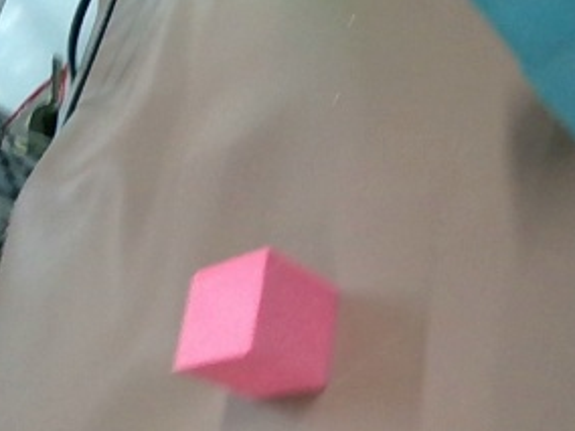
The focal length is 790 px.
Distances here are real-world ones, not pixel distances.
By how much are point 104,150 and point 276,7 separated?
0.730ft

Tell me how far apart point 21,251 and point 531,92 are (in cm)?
54.7

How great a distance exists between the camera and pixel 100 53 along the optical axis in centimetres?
87.0

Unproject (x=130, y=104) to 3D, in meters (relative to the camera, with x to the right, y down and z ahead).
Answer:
(-0.146, -0.103, 0.754)

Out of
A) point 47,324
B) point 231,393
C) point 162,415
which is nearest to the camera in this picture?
point 231,393

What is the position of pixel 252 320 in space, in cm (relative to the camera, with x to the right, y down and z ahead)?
(-1.7, 5.2, 38.4)

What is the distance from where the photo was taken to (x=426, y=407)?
36.4cm

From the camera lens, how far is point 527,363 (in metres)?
0.34

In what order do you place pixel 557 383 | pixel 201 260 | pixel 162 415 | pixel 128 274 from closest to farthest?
pixel 557 383, pixel 162 415, pixel 201 260, pixel 128 274

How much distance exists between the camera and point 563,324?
0.33 m

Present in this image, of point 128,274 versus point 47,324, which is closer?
point 128,274

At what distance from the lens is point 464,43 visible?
466mm

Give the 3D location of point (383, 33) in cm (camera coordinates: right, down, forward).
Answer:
(6.4, -11.9, 52.8)

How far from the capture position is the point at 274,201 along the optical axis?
20.68 inches

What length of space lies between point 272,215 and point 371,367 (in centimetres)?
15.3

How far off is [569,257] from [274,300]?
0.474ft

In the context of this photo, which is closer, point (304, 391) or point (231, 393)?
point (304, 391)

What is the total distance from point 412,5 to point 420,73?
2.49 inches

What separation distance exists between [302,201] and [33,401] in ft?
0.97

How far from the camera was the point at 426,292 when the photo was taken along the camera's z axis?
15.69 inches

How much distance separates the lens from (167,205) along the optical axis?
62.3cm

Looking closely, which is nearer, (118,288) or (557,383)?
(557,383)

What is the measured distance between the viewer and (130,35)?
32.71 inches
